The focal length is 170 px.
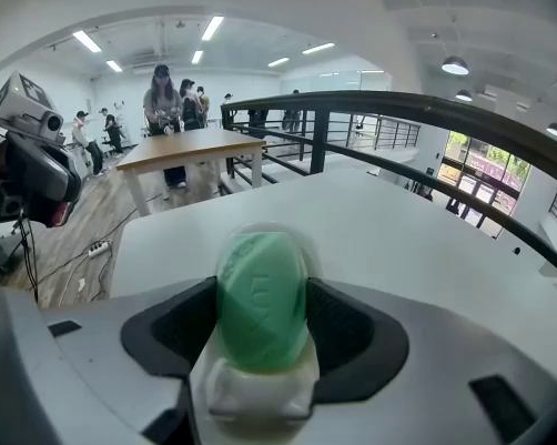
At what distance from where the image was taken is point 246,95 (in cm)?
488.6

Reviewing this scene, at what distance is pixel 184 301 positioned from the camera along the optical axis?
0.067 m

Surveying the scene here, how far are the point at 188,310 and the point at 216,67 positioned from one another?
22.351 ft

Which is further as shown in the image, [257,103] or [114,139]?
[114,139]

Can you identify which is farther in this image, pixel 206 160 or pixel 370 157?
pixel 206 160

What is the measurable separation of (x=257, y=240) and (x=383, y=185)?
44.8cm

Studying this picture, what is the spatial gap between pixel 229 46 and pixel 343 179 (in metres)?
5.949

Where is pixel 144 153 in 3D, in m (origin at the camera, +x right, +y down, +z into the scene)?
(-0.741, -0.366, 0.703)

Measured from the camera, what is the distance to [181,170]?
2115mm

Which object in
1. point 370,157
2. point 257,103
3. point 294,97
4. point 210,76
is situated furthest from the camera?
point 210,76

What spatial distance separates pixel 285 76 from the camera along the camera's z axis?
4734 mm

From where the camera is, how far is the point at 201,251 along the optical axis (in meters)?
0.211

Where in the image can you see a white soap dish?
[251, 391]

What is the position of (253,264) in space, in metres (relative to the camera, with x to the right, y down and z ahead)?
(-0.014, 0.024, 0.093)

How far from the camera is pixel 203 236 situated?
23.4 cm

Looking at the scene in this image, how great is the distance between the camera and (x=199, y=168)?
9.085ft

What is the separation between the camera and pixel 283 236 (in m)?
0.104

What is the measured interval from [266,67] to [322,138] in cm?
636.2

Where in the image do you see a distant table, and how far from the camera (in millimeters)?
(189, 147), 796 millimeters
